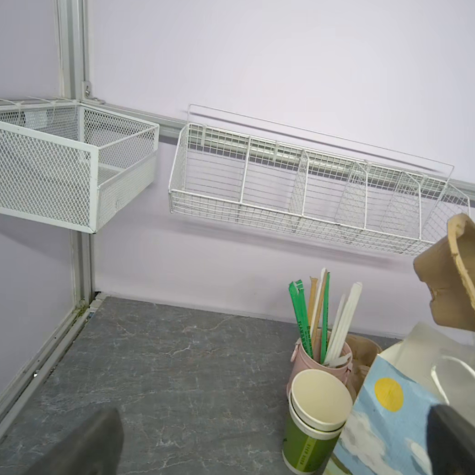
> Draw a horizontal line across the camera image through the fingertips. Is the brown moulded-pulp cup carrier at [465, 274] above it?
Yes.
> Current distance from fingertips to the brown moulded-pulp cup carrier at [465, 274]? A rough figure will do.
Around 24 centimeters to the brown moulded-pulp cup carrier at [465, 274].
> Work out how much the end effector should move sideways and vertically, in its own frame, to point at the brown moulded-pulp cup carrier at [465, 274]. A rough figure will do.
In the tool frame, pointing the fingers straight at the brown moulded-pulp cup carrier at [465, 274] calls for a shift of 17 centimeters right and 5 centimeters down.
